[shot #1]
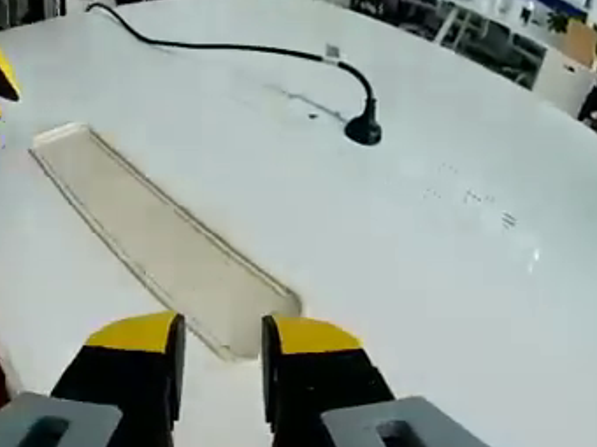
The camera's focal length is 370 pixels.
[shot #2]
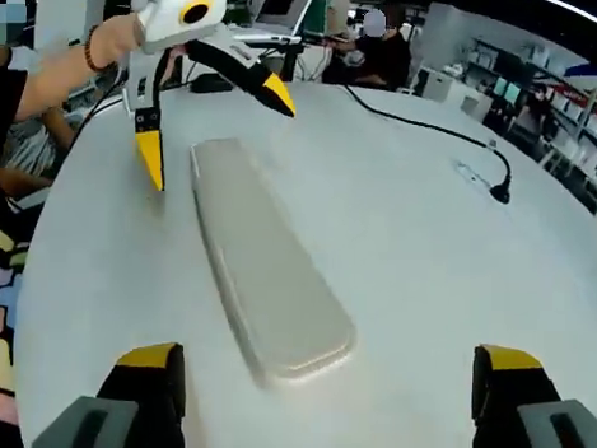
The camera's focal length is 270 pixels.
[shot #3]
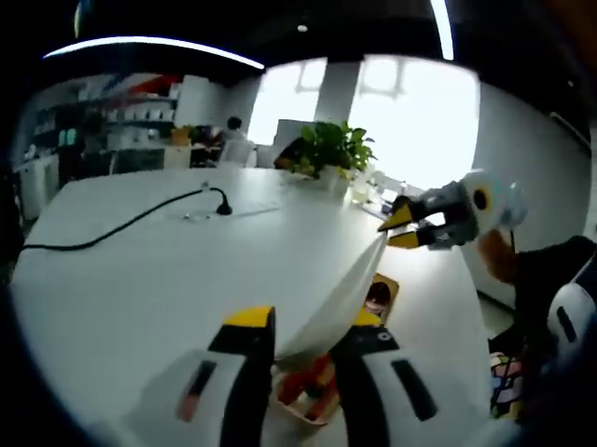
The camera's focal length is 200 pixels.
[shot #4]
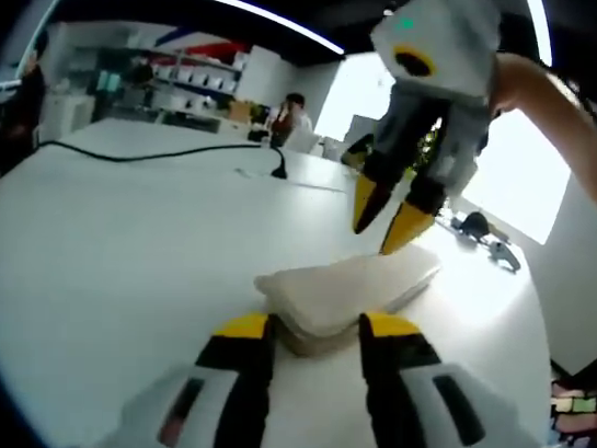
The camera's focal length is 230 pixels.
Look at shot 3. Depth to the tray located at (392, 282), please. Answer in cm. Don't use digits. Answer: twenty-six centimetres
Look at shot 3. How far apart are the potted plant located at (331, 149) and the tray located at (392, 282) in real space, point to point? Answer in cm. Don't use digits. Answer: seventy-six centimetres
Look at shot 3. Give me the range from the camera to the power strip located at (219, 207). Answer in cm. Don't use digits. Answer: forty-one centimetres
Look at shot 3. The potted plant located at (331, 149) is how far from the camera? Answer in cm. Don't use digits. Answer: eighty-eight centimetres
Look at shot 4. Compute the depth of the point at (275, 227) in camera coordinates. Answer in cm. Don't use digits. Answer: twenty-six centimetres
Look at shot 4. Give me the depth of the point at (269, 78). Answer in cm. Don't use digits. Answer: four hundred twenty-one centimetres
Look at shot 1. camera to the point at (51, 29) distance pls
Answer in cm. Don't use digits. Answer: forty-one centimetres
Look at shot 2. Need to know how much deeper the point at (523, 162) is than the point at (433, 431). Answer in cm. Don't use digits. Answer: forty-six centimetres
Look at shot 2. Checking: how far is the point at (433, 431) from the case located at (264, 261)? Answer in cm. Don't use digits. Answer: fifteen centimetres
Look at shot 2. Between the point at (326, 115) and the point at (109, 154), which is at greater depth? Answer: the point at (326, 115)
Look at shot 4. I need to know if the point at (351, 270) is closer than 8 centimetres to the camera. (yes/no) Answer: no
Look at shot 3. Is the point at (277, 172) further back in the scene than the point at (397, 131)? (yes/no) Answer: no
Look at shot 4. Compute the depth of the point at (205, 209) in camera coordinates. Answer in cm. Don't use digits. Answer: twenty-four centimetres
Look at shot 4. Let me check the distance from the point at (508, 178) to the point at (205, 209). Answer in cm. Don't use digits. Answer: two hundred fifty-five centimetres
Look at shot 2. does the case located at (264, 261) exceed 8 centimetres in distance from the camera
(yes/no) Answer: yes
